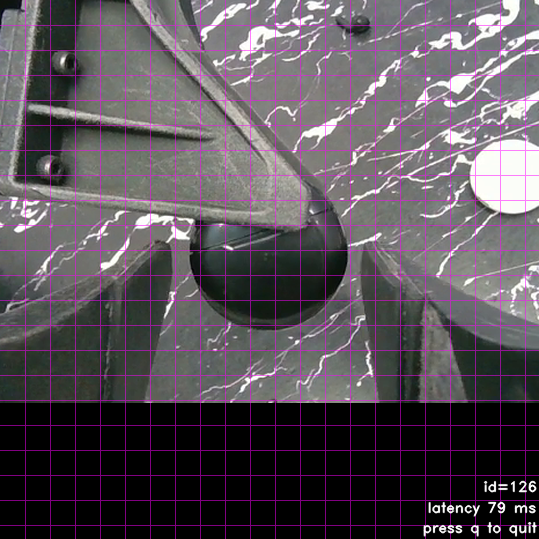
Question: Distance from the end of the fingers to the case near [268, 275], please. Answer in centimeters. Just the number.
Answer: 1.7

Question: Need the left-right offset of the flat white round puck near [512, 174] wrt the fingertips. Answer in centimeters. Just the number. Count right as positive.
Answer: +15.3

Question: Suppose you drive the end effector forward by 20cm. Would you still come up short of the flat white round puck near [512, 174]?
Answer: No

